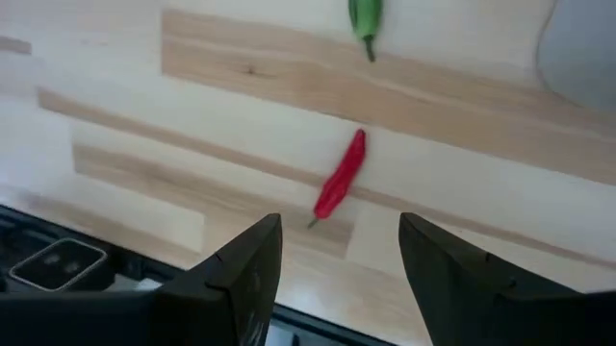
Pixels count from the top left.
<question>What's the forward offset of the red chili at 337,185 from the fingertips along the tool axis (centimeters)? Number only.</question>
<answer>6.5</answer>
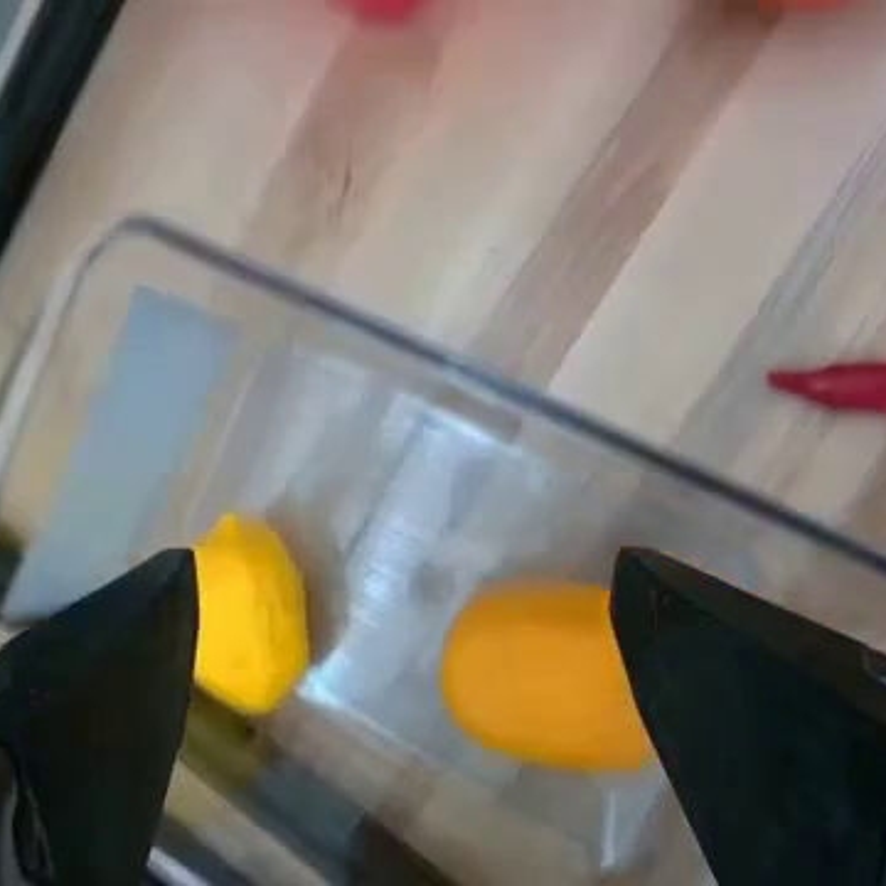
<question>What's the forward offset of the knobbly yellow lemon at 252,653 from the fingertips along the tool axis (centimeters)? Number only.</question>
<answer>13.2</answer>
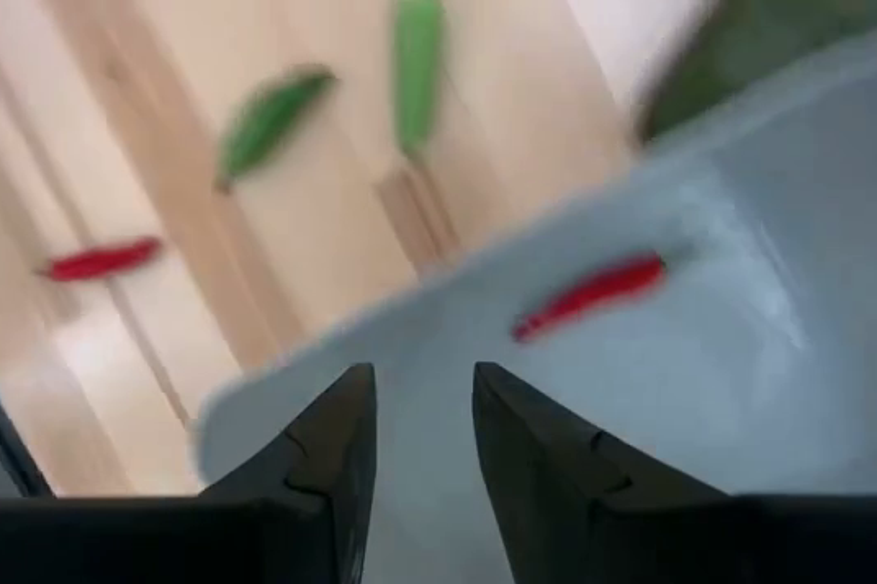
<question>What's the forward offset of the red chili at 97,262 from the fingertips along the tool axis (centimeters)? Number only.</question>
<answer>12.3</answer>
